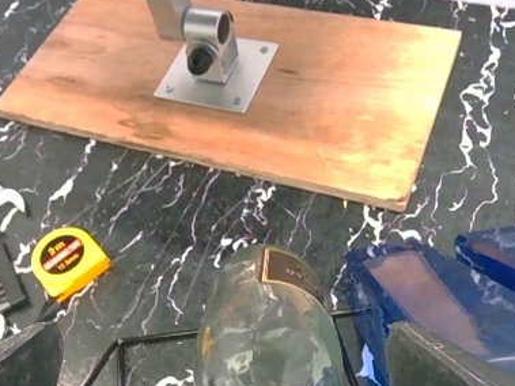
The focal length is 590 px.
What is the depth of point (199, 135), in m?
0.562
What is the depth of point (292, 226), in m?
0.506
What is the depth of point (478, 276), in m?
0.303
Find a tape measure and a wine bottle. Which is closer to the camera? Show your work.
Tape measure: pixel (67, 264), depth ≈ 49.5 cm
Wine bottle: pixel (264, 322), depth ≈ 29.6 cm
Compare the depths: 29.6 < 49.5
Closer to the camera: wine bottle
